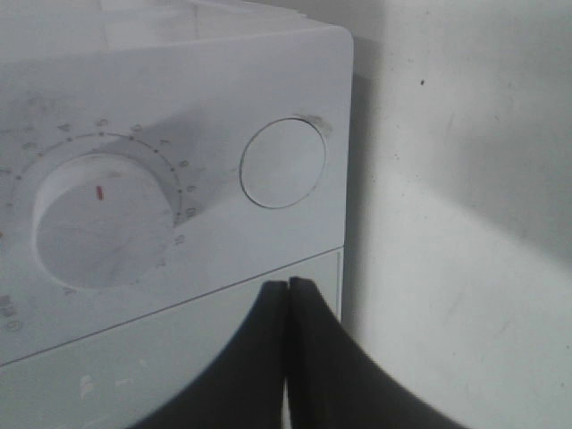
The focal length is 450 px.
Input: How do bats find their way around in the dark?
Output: Many bats make high-pitched calls and listen for the echoes.
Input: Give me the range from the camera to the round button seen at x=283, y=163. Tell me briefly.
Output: Approximately 0.16 meters.
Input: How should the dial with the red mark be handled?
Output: Grip it lightly by its sides and turn it slowly, without pulling on it.
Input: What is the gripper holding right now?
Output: Nothing that can be seen
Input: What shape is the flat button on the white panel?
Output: Round
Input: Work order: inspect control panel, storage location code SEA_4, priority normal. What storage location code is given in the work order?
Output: SEA_4
